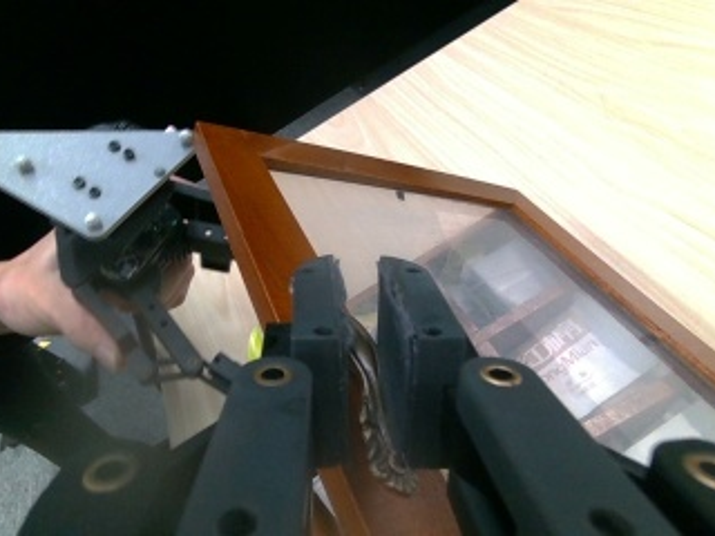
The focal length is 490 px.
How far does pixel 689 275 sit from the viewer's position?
0.298 meters

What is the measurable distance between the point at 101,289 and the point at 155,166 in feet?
0.236

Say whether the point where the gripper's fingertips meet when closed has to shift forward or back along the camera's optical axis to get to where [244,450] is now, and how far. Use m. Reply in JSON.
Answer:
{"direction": "back", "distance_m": 0.055}

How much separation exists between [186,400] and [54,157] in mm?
242

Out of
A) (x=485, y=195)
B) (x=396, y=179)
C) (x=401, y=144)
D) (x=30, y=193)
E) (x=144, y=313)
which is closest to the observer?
(x=30, y=193)

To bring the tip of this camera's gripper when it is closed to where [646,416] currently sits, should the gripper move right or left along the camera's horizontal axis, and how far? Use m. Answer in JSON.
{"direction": "right", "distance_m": 0.120}

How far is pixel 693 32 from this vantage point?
1.347 feet

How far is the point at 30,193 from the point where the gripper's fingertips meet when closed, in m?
0.138

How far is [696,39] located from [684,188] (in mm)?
158

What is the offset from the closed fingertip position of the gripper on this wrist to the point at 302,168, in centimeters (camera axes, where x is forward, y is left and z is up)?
(11.6, 2.5, 5.3)

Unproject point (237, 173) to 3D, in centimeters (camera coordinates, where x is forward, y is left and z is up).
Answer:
(19.6, 4.9, 3.9)

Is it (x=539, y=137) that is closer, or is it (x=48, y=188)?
(x=48, y=188)

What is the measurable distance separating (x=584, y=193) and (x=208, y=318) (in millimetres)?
309

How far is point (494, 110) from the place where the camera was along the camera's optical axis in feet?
1.446

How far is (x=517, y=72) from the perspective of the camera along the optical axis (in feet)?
1.510

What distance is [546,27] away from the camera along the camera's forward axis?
19.07 inches

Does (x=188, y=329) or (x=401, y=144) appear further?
(x=401, y=144)

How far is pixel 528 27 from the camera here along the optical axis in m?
0.494

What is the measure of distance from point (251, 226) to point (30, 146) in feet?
0.304

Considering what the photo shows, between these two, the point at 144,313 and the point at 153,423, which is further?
the point at 153,423

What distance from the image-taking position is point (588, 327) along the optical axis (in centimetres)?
24.3

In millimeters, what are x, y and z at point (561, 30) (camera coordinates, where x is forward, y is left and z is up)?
(473, -191, 224)

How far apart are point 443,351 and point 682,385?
0.636 ft

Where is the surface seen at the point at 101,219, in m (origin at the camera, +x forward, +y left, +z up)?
(0.176, 0.097, 0.018)

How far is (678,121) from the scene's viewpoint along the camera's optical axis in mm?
365

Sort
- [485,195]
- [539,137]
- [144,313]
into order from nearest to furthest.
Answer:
1. [144,313]
2. [485,195]
3. [539,137]

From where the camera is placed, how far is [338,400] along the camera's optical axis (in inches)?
3.24
